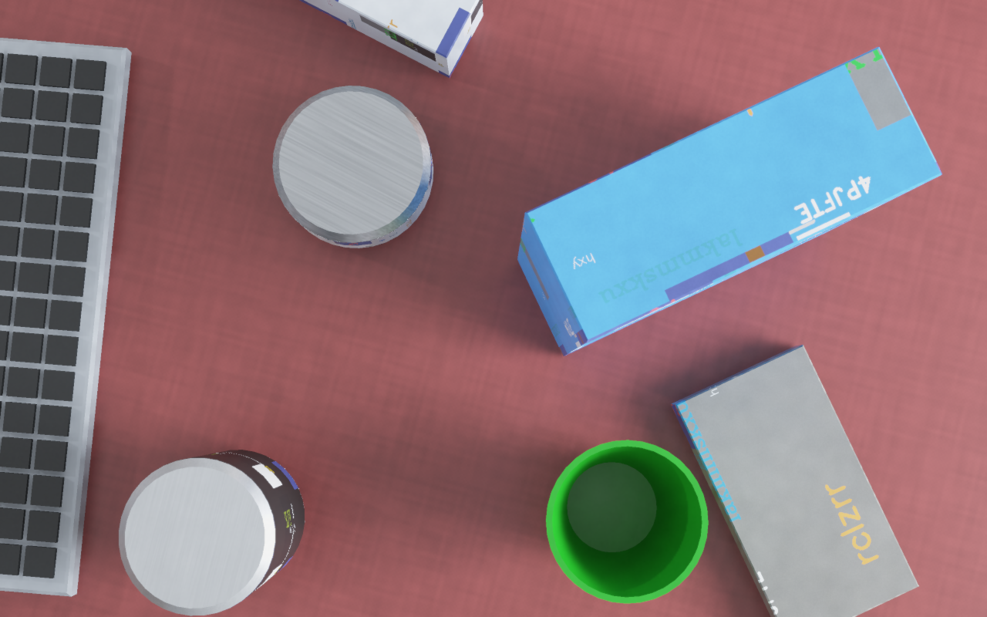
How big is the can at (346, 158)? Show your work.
Actual span ~ 8.7 cm
Endpoints: (296, 108), (411, 224)
Span in the image = sqrt((411 - 296)**2 + (224 - 108)**2) = 163 px
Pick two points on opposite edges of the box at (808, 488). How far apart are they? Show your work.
Actual span ~ 7.8 cm
Endpoints: (728, 526), (859, 464)
Span in the image = sqrt((859 - 728)**2 + (526 - 464)**2) = 145 px
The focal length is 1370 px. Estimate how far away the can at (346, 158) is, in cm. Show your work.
Distance from the camera = focal length * actual span / span in the image = 1370 * 8.7 / 163 = 73.1 cm
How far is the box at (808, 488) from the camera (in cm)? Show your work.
Distance from the camera = focal length * actual span / span in the image = 1370 * 7.8 / 145 = 73.7 cm
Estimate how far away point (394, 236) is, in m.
0.752
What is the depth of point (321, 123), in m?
0.731
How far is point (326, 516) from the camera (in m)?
0.753
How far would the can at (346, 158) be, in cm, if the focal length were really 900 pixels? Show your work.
Distance from the camera = focal length * actual span / span in the image = 900 * 8.7 / 163 = 48.0 cm
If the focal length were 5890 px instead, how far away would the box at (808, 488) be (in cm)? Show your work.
Distance from the camera = focal length * actual span / span in the image = 5890 * 7.8 / 145 = 316.8 cm
